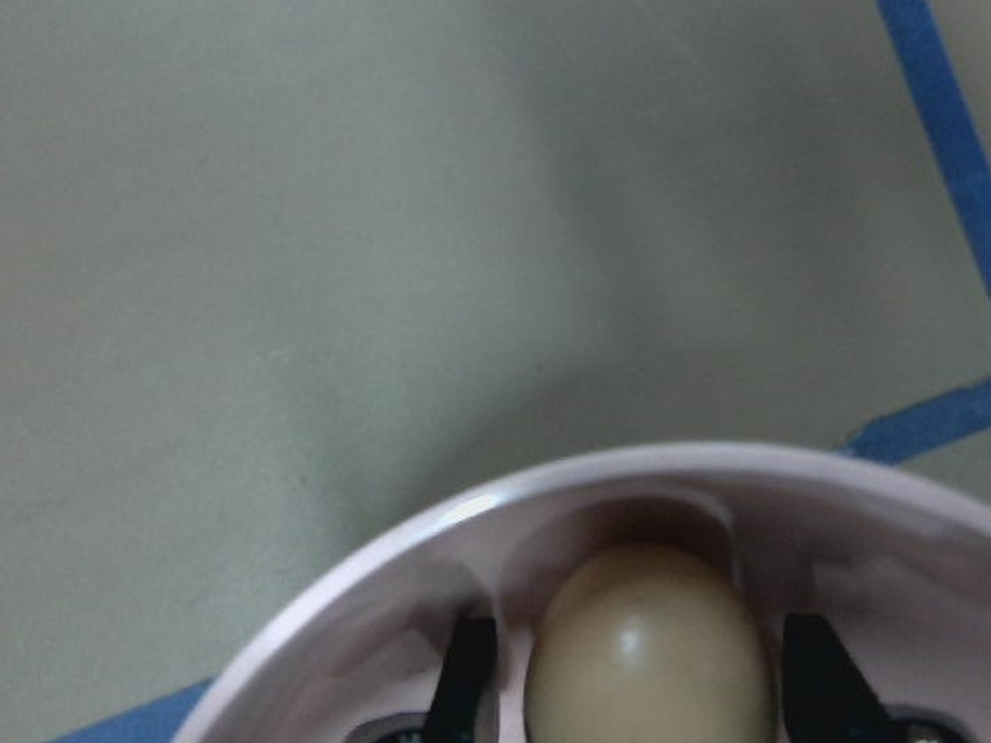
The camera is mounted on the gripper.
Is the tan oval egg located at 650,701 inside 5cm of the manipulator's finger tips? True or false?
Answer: True.
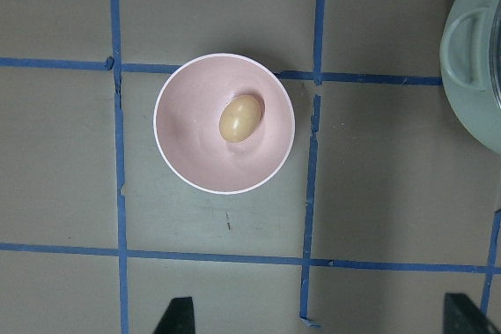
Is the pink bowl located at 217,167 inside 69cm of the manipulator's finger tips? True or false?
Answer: True.
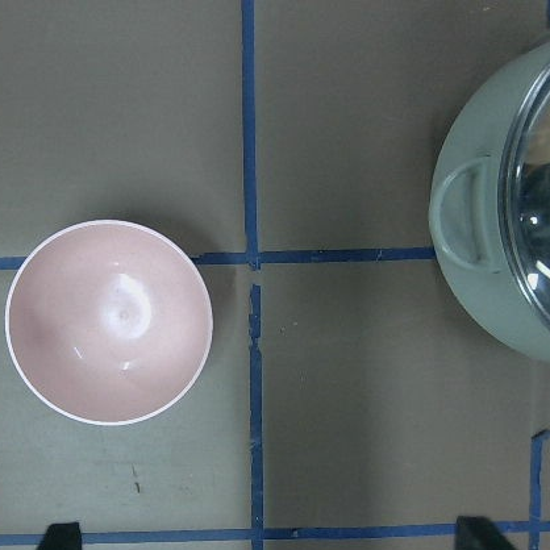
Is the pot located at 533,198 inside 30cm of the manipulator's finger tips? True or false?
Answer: False.
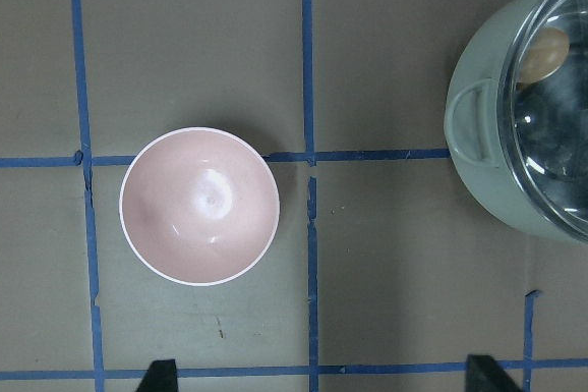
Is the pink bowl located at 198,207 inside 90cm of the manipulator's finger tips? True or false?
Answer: True.
